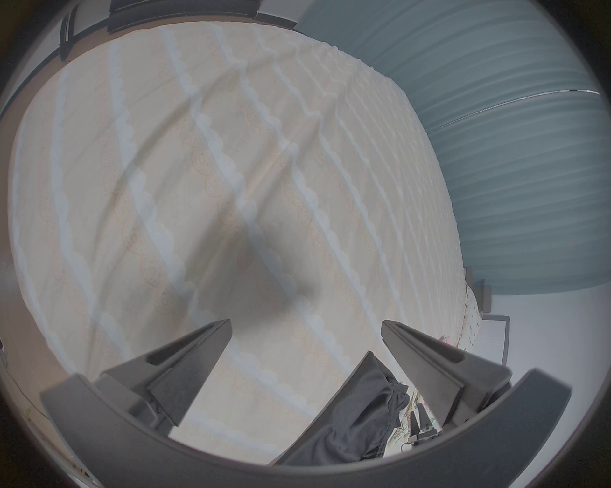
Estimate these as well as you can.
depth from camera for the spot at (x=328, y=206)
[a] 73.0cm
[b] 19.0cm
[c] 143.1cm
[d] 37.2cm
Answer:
[b]
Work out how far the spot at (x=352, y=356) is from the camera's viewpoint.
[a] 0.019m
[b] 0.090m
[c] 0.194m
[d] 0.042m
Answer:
[c]
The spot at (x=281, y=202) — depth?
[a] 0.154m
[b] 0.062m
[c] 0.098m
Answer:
[a]
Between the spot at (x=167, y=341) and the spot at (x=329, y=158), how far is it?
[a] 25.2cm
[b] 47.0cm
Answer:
[a]
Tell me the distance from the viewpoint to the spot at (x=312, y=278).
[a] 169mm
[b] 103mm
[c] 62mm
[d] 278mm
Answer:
[a]
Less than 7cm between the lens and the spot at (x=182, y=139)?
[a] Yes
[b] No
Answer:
[b]
